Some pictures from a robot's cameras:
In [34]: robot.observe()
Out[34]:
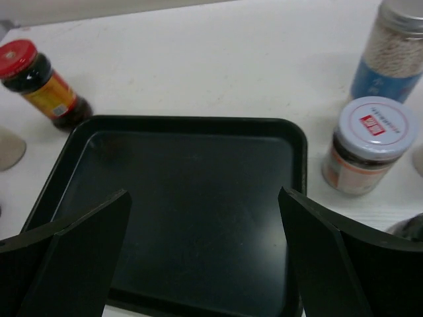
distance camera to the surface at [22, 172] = 407 mm
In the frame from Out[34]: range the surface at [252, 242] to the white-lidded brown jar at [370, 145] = 153 mm
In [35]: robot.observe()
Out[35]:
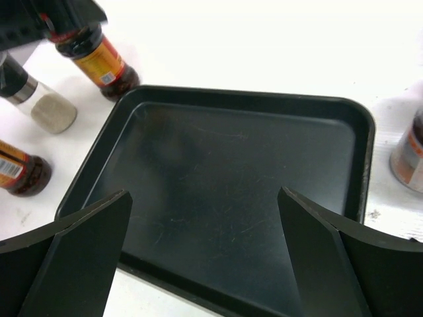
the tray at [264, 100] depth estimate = 317 mm
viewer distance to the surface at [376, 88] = 298 mm
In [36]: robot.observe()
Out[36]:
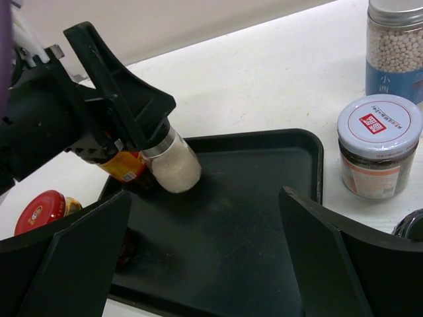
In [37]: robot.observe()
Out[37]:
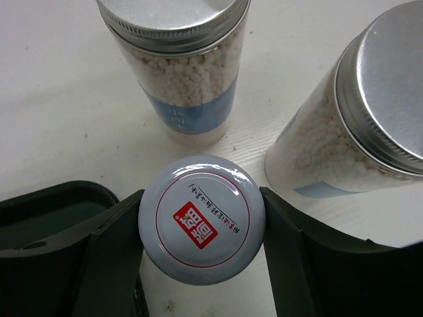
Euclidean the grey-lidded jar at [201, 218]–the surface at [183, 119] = 70 mm
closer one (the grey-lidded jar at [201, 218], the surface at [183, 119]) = The grey-lidded jar at [201, 218]
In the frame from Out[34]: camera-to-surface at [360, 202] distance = 282 mm
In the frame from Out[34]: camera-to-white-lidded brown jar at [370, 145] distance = 212 mm
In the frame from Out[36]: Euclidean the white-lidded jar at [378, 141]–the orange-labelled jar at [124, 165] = 302 mm
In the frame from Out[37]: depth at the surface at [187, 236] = 110 mm
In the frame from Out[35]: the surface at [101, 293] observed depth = 110 mm
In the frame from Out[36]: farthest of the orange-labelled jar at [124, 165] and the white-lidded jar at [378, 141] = The orange-labelled jar
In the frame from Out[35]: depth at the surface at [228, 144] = 325 mm
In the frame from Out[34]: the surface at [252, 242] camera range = 285 mm
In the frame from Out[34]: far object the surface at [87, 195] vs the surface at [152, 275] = The surface at [87, 195]
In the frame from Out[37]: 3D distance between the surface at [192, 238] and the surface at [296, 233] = 46 mm
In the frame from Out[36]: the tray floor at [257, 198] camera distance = 328 mm
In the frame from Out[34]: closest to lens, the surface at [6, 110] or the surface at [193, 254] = The surface at [193, 254]
